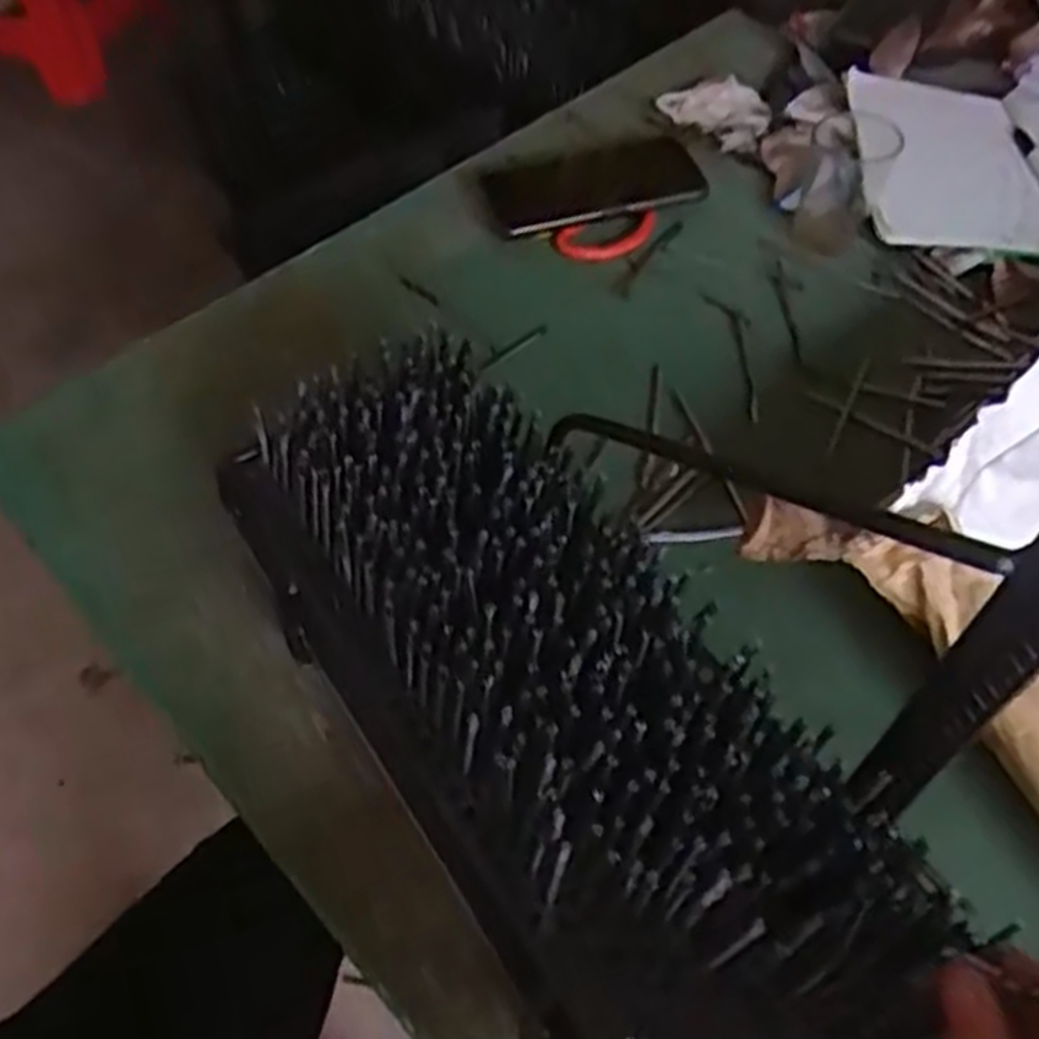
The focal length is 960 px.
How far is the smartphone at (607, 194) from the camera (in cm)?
72.8
